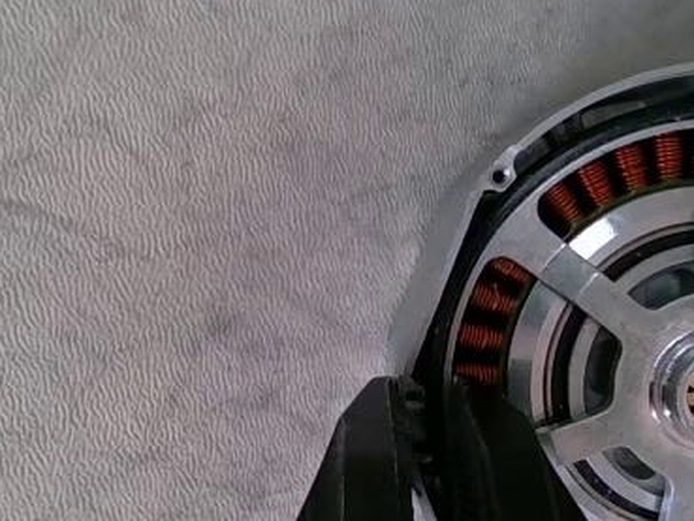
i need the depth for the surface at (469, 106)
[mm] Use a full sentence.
The surface at (469, 106) appears at a camera distance of 142 millimetres.

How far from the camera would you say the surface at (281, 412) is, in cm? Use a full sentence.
The camera sees the surface at (281, 412) at a depth of 13.5 centimetres.

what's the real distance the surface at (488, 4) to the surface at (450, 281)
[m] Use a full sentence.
The real-world distance between the surface at (488, 4) and the surface at (450, 281) is approximately 0.068 metres.

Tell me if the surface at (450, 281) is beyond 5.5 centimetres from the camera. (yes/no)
Yes.

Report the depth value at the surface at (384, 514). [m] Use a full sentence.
From the lens, the surface at (384, 514) is about 0.070 metres away.

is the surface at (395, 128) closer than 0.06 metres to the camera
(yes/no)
No.

